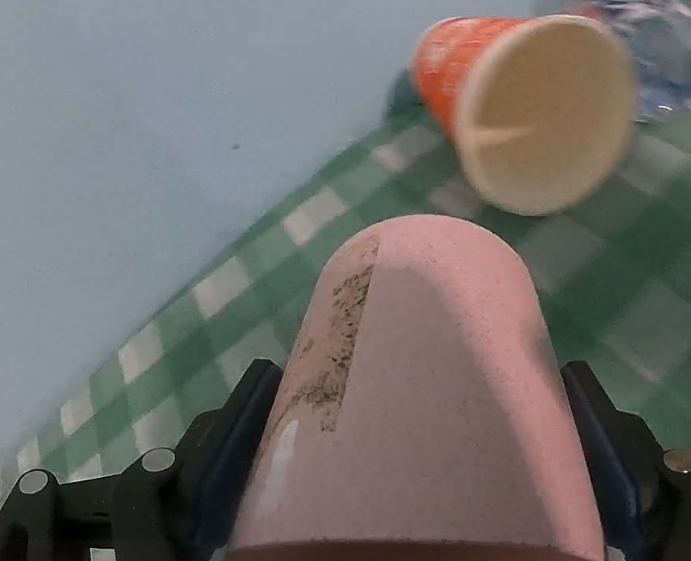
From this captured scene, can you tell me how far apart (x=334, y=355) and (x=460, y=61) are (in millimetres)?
144

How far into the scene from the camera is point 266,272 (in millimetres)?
256

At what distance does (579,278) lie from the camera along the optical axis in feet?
0.56

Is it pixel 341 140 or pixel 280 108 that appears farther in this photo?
pixel 341 140

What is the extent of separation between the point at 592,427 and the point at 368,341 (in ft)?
0.14

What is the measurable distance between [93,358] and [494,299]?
0.29m

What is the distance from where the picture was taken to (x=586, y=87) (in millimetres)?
176

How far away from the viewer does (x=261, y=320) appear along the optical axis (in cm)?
23.6

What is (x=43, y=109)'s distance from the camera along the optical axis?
197 mm

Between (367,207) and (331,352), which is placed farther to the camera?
(367,207)

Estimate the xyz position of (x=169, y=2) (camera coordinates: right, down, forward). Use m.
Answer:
(-0.097, -0.138, 0.198)

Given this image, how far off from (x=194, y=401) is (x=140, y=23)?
0.635ft

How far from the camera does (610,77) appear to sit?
0.16m

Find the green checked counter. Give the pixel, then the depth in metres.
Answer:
(687, 339), 0.134 metres

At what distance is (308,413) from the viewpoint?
7.4cm

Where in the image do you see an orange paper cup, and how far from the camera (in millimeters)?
(519, 102), 208 millimeters

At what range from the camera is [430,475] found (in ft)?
0.19

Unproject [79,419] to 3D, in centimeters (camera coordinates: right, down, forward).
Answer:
(-17.5, 9.2, 26.1)
